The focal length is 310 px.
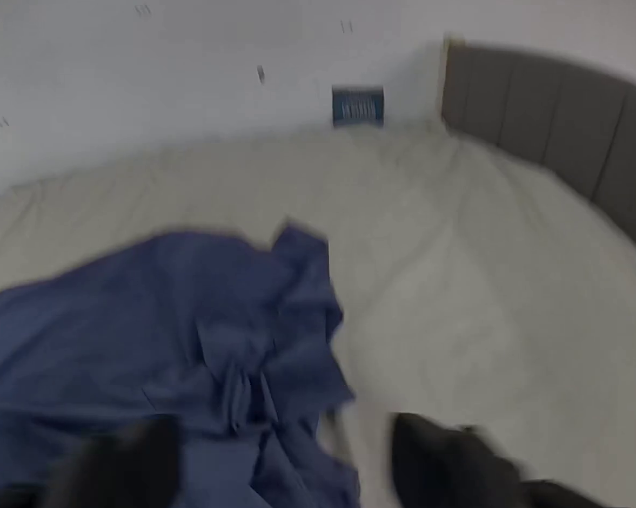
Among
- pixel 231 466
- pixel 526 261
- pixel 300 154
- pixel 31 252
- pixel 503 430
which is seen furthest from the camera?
pixel 300 154

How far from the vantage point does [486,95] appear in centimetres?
67.1

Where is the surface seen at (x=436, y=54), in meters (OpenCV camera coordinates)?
(0.420, -0.694, 0.883)

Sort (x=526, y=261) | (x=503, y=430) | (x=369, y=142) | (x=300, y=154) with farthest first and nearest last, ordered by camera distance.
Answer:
(x=369, y=142), (x=300, y=154), (x=526, y=261), (x=503, y=430)

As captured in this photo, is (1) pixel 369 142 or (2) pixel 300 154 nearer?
(2) pixel 300 154

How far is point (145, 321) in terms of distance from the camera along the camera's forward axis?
0.874ft

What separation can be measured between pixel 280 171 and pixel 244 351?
1.320ft

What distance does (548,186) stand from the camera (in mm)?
471

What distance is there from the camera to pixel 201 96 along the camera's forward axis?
842 millimetres

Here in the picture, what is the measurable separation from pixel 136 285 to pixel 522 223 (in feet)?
1.733

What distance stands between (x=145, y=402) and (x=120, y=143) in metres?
0.971

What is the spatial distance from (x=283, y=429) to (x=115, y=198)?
54.4cm

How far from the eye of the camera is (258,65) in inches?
32.57

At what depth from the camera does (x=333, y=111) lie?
3.143 ft

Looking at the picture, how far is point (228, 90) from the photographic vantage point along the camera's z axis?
2.800 feet

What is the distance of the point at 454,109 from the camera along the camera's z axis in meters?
0.823

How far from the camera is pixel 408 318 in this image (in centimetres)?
27.8

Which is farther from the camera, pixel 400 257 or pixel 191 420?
pixel 400 257

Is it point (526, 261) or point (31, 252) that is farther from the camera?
point (31, 252)

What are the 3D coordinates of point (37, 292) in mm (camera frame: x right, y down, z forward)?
(-371, 42, 289)

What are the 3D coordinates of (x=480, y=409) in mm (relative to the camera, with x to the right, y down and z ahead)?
(133, 120, 203)

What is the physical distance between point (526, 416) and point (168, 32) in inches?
44.39

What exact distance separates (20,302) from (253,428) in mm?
368
